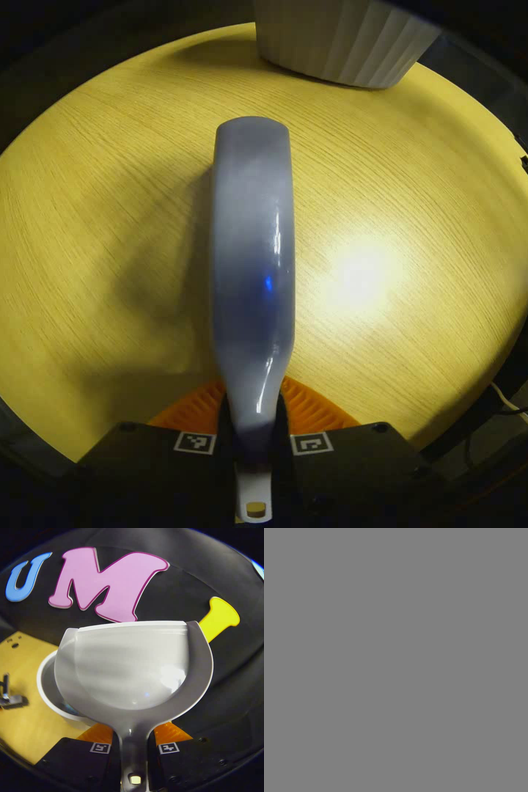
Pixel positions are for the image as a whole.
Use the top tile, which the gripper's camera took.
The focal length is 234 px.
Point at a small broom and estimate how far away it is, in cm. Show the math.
Location: (253, 249)
Opposite edges: (211, 320), (294, 320)
Size in the image = 294 - 211 = 83 px
Real size: about 3.5 cm
Distance from the camera = focal length * real size / size in the image = 234 * 3.5 / 83 = 9.9 cm
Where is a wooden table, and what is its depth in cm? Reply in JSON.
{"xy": [80, 242], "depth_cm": 14.8}
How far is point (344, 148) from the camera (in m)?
0.157
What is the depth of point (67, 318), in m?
0.146
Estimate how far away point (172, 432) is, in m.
0.066
